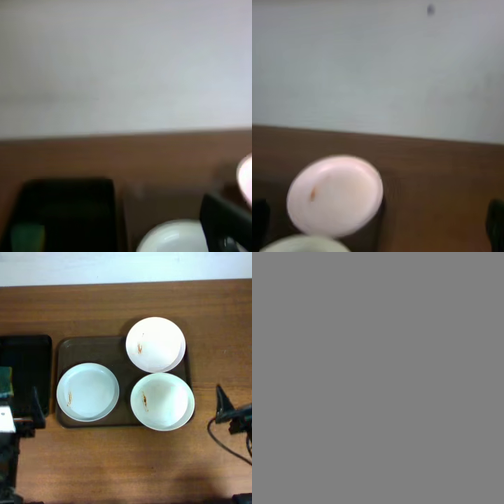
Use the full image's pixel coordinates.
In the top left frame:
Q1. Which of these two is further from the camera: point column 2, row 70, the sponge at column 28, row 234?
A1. point column 2, row 70

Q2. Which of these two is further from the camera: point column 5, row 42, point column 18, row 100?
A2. point column 18, row 100

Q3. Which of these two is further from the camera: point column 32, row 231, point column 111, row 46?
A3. point column 111, row 46

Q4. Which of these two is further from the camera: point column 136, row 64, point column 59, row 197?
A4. point column 136, row 64

